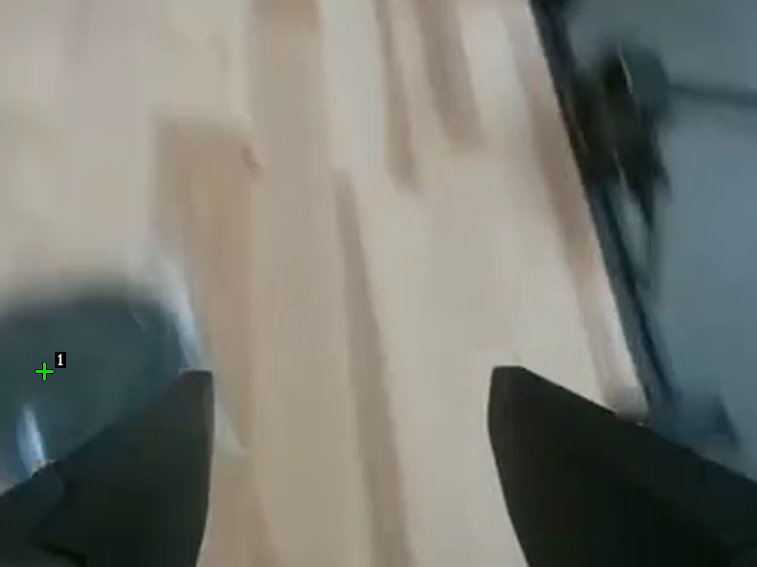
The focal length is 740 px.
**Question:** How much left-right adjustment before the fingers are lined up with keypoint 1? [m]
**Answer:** left: 0.112 m

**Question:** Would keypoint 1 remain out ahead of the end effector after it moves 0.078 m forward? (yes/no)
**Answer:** yes

